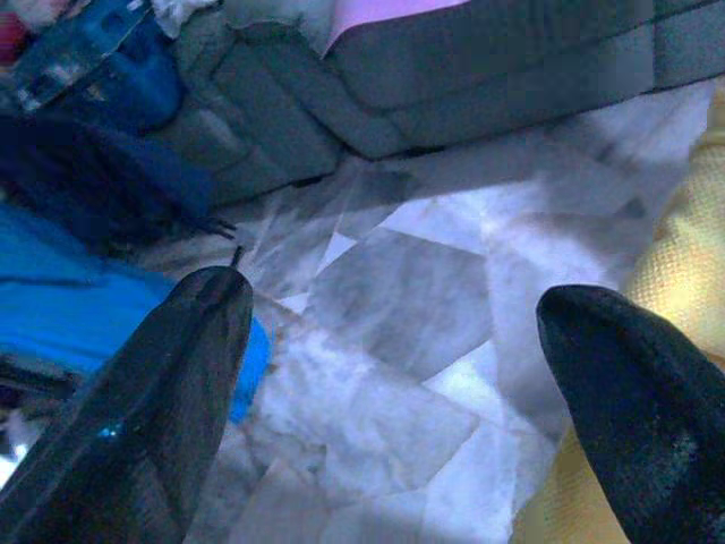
[request] Does the spot at pixel (442, 53) sit beyond the 60 inches mark from the camera?
[reply] No
[request] Checking: how far is the spot at pixel (638, 44) from my camera right now? In inches, please. Just the number.
[reply] 32.4
[request] What's the extra depth of the spot at pixel (338, 325) beyond the spot at pixel (638, 510)? In inches, please. Just the number.
[reply] 40.5
[request] From the camera's point of view, is the spot at pixel (469, 252) more than 50 inches away?
[reply] No
[request] Depth reading at the spot at pixel (417, 278)? In inches, please. Just the number.
[reply] 41.0
[request] Could you estimate how far the spot at pixel (556, 104) is from the camera? In inches, please. Just the number.
[reply] 38.0
[request] how far is it the spot at pixel (638, 44) to the spot at pixel (442, 53)
In inches, please. Just the number.
[reply] 13.9
[request] Can you measure the spot at pixel (417, 278) to the spot at pixel (556, 104)? In inches, please. Just the number.
[reply] 18.7
